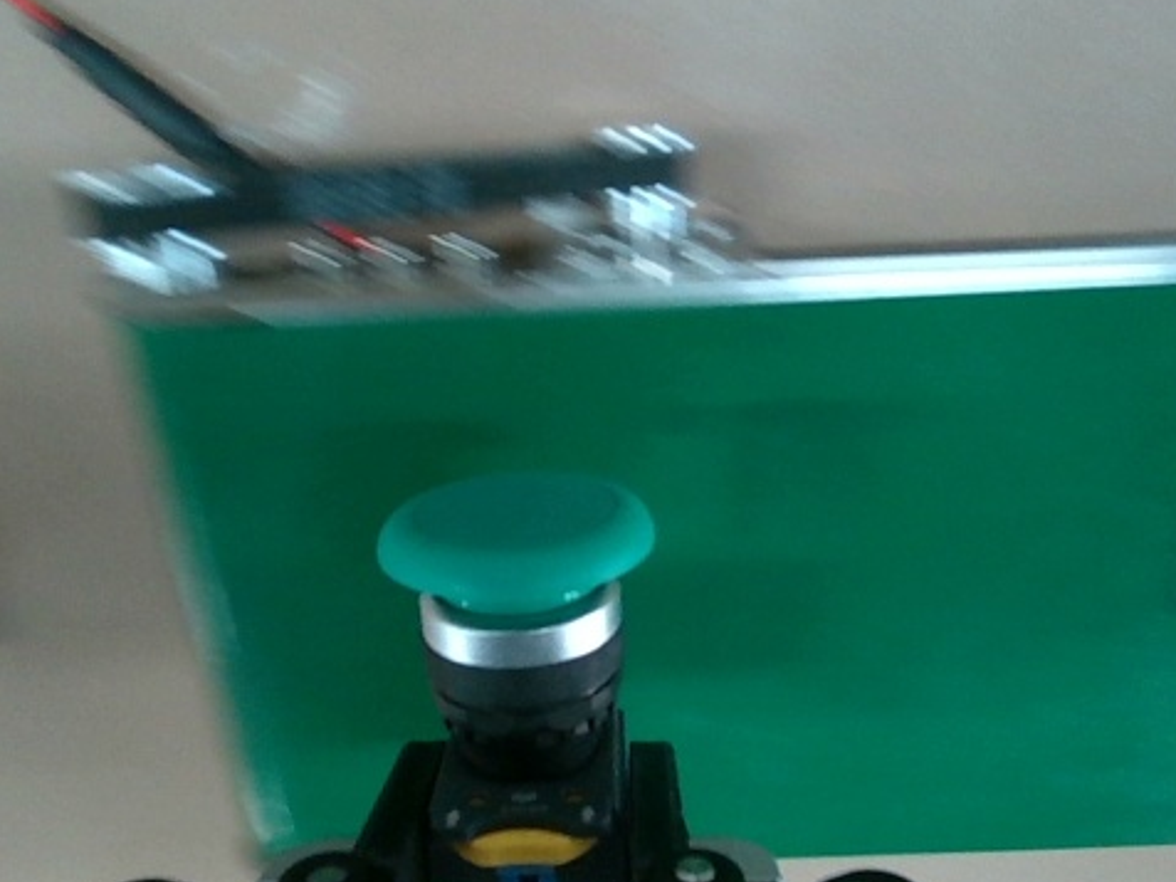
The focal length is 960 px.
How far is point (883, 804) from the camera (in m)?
0.233
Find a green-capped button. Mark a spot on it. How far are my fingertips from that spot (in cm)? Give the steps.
Where the fingertips would meet: pixel (538, 797), depth ≈ 16.4 cm
Green-capped button: pixel (495, 542), depth ≈ 13.1 cm
Ahead = object depth - fingertip depth = 13.1 - 16.4 = -3.3 cm
Right of the fingertips ≈ -0.4 cm
Down from the fingertips ≈ -4.8 cm
Straight-line distance = √(ahead² + right² + down²) = √((-3.3)² + (-0.4)² + (-4.8)²) = 5.8 cm
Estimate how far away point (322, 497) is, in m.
0.207
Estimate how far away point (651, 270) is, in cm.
20.3
